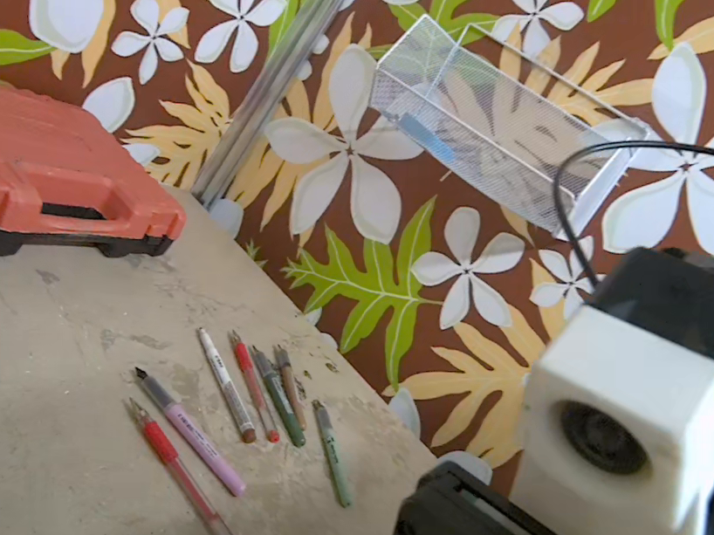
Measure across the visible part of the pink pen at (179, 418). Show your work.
Actual size ≈ 12.2 cm
Edge pixels: (137, 368), (243, 493)
Apparent size = sqrt((243 - 137)^2 + (493 - 368)^2) = 164 px
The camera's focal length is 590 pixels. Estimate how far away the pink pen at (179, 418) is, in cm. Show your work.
Depth = focal length * actual size / apparent size = 590 * 12.2 / 164 = 43.9 cm
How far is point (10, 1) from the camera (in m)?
0.535
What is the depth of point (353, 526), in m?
0.491
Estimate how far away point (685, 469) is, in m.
0.106
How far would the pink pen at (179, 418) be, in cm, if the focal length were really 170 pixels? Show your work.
Depth = focal length * actual size / apparent size = 170 * 12.2 / 164 = 12.6 cm
